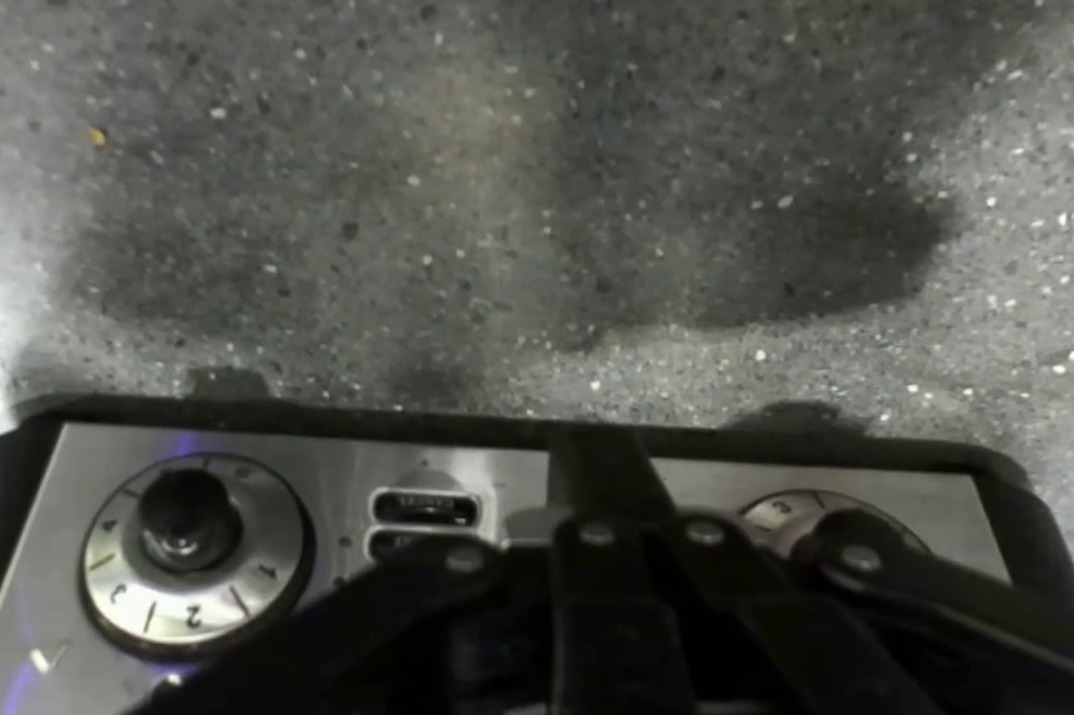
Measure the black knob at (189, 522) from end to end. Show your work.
Actual size ≈ 2.1 cm
Opposite edges: (185, 469), (194, 570)
Apparent size = √((194 - 185)² + (570 - 469)²) = 101 px
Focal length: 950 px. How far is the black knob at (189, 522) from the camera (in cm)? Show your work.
Depth = focal length · actual size / apparent size = 950 · 2.1 / 101 = 19.8 cm
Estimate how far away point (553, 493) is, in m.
0.16
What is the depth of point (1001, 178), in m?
0.18
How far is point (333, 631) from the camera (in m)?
0.10
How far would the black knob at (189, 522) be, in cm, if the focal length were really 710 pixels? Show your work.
Depth = focal length · actual size / apparent size = 710 · 2.1 / 101 = 14.8 cm
